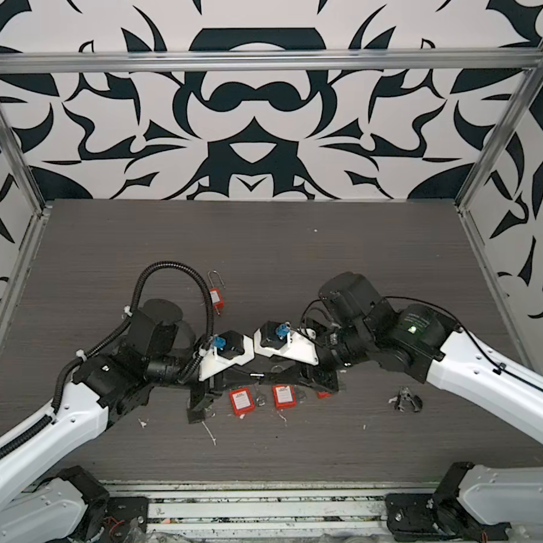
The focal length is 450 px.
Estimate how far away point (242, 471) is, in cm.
80.8
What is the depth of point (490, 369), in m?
0.49
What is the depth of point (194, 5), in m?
0.89
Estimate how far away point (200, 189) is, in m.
1.26
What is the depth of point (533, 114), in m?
1.02
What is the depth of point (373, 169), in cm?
122.5
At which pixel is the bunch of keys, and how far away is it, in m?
(404, 396), 0.885 m
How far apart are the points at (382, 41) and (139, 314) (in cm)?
76.0
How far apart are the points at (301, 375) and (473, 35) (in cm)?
81.6
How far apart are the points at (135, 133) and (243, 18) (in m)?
0.38
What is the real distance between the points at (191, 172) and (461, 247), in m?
0.74
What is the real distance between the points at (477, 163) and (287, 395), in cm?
80.4
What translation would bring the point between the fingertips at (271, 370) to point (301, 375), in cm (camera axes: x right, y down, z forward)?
3.5, -1.6, -8.3
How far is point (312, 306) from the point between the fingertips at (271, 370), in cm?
15.2
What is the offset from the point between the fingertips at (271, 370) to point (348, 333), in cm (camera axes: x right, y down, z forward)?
9.6, -8.0, -10.7
